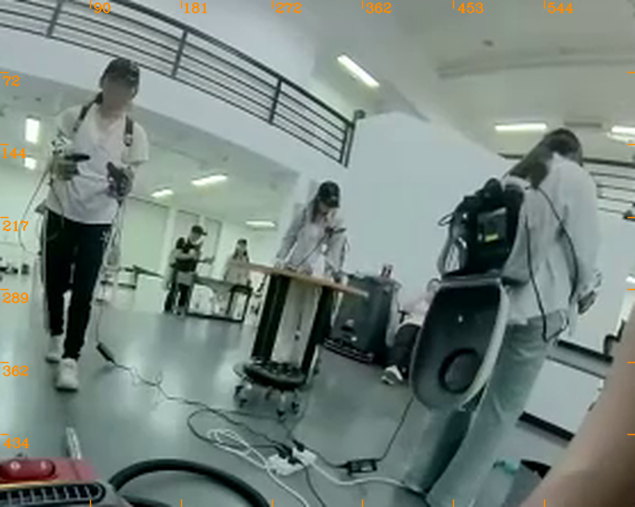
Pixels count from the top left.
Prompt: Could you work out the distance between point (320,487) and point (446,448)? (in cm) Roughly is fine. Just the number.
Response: 58

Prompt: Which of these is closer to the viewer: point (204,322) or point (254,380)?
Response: point (254,380)

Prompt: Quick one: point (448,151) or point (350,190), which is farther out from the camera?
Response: point (350,190)

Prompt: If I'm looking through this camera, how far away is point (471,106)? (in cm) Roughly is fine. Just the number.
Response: 886

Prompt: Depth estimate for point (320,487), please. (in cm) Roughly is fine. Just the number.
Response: 114

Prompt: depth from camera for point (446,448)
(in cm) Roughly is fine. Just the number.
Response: 134

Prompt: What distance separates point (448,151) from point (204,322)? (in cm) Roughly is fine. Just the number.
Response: 417

